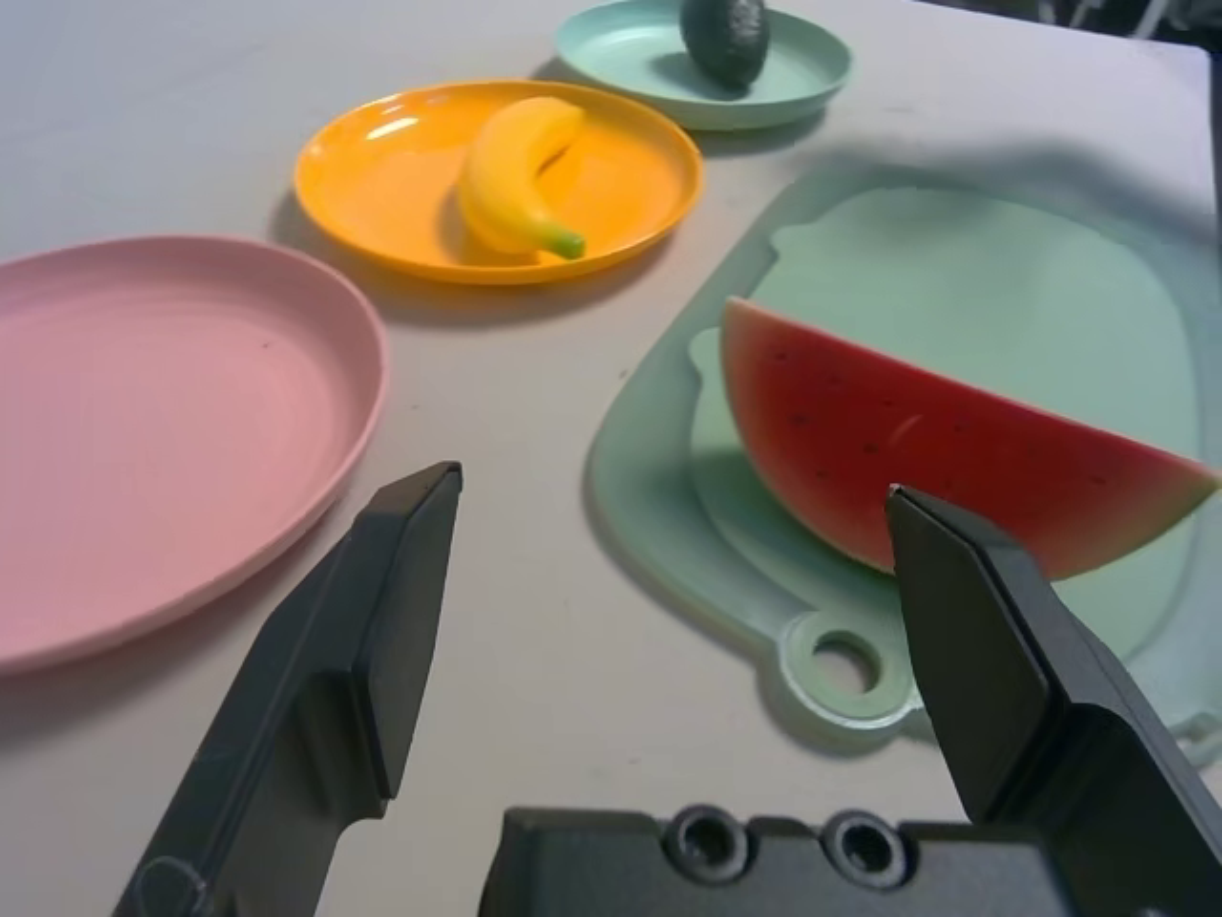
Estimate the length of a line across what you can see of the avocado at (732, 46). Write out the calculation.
True size ≈ 5.5 cm
Endpoints: (686, 46), (768, 46)
Size in pixels = 768 − 686 = 82 px
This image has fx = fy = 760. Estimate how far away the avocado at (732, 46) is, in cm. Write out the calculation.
Distance from the camera = focal length × true size / size in pixels = 760 × 5.5 / 82 = 51.0 cm
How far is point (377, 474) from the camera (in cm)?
25.8
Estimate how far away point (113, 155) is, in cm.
42.2
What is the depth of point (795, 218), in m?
0.392
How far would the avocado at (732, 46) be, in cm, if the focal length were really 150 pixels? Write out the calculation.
Distance from the camera = focal length × true size / size in pixels = 150 × 5.5 / 82 = 10.1 cm
